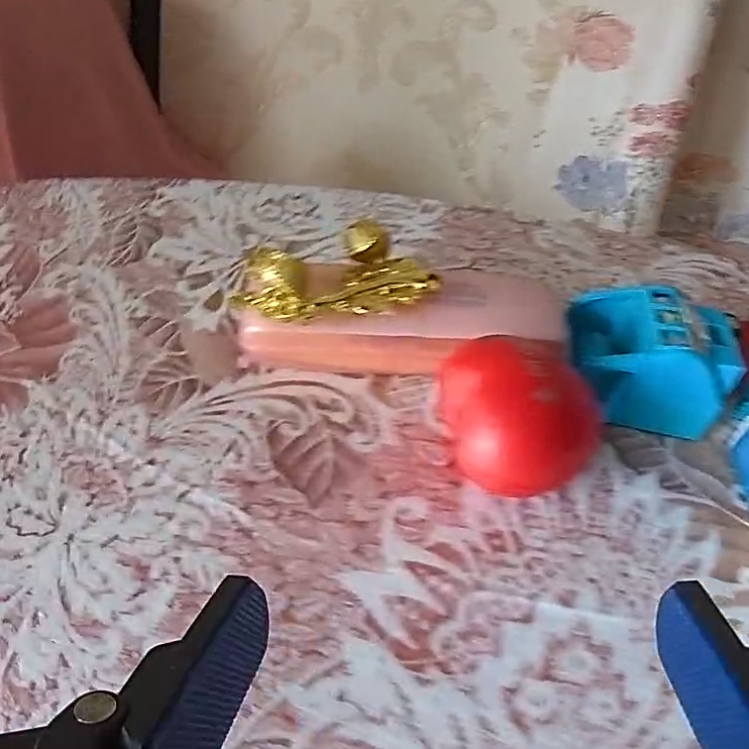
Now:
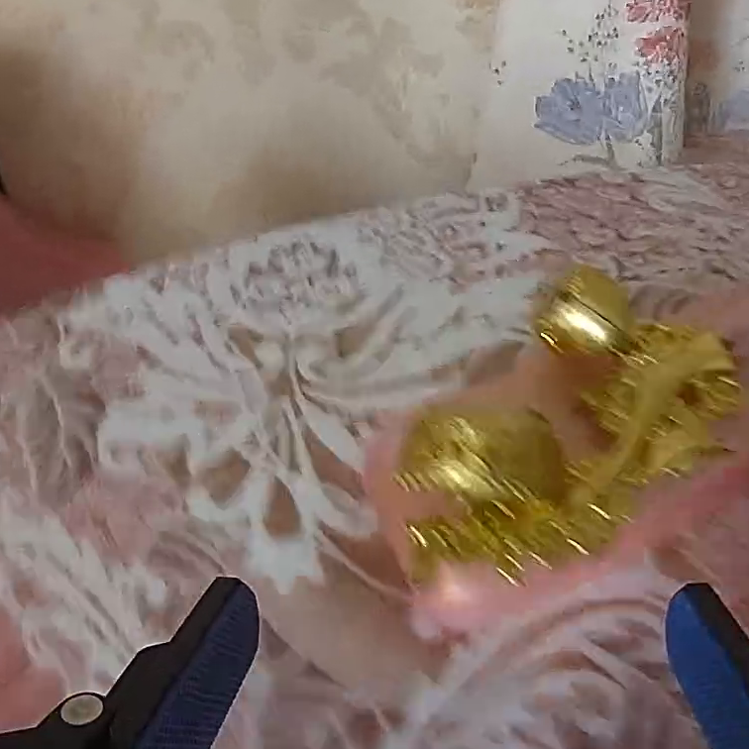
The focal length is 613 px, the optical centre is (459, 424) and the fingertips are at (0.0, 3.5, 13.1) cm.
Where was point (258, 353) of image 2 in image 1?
[247, 237]
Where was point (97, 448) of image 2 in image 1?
[148, 251]
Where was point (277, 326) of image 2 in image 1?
[264, 229]
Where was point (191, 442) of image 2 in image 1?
[193, 263]
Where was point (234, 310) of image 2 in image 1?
[248, 216]
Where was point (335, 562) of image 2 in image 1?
[223, 325]
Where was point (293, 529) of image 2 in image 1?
[215, 308]
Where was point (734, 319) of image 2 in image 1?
[468, 278]
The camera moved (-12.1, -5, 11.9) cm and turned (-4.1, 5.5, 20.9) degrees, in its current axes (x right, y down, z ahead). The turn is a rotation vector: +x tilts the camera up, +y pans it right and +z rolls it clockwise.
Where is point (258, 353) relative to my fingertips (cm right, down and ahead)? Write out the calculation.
In image 1: (247, 237)
Lens distortion: too large to triangulate
Depth by eye ≈ 18.0 cm
Right of the camera ≈ -6.2 cm
Down from the camera ≈ -2.2 cm
From the fingertips = (right, down, depth) - fingertips = (-6.2, -2.2, 18.0) - (0.0, 3.5, 13.1) = (-6.2, -5.7, 4.9) cm
Between the fingers? no
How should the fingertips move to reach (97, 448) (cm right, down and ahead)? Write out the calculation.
In image 1: (148, 251)
Lens distortion: too large to triangulate
Depth by eye ≈ 15.6 cm
Right of the camera ≈ -10.5 cm
Down from the camera ≈ 0.7 cm
From the fingertips = (right, down, depth) - fingertips = (-10.5, 0.7, 15.6) - (0.0, 3.5, 13.1) = (-10.5, -2.8, 2.5) cm
Between the fingers? no
